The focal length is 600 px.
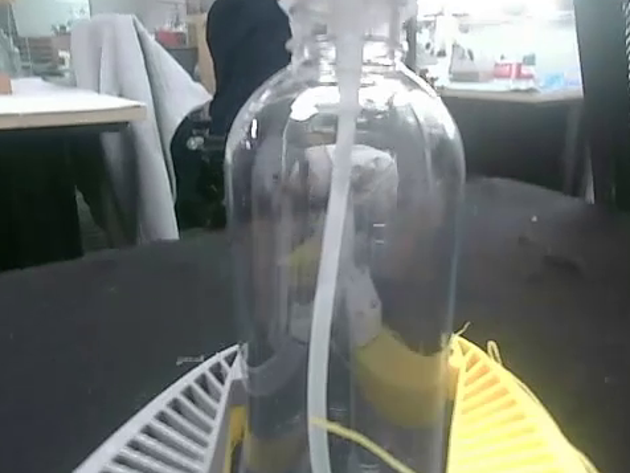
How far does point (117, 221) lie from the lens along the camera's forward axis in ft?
5.430

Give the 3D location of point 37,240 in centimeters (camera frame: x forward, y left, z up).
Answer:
(143.3, 64.6, -1.0)

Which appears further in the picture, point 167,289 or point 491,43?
point 491,43

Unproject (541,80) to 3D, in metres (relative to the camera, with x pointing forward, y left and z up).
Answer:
(2.072, -0.785, 0.540)

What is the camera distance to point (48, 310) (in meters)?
0.278

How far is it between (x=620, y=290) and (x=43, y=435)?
265mm

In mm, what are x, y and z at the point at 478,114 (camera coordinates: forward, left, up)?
(1987, -542, 404)

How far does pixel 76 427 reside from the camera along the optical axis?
197mm

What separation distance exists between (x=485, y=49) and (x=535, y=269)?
2.094 metres

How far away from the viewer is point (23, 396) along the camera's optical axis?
0.213m

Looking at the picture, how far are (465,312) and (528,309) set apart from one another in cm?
3.1

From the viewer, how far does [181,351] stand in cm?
24.3

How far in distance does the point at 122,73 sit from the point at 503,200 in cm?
144.6

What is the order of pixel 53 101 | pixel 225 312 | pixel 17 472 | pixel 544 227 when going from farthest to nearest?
1. pixel 53 101
2. pixel 544 227
3. pixel 225 312
4. pixel 17 472

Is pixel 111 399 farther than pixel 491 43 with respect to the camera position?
No

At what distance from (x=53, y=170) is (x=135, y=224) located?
0.287 m

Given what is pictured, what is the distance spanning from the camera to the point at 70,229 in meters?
1.469

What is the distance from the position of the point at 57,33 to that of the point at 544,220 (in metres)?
2.420

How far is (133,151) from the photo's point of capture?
155.9 cm

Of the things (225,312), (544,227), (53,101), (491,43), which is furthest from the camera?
(491,43)

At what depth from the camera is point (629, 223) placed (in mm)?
408

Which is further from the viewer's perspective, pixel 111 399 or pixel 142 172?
pixel 142 172

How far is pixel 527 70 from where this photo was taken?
210.5 cm
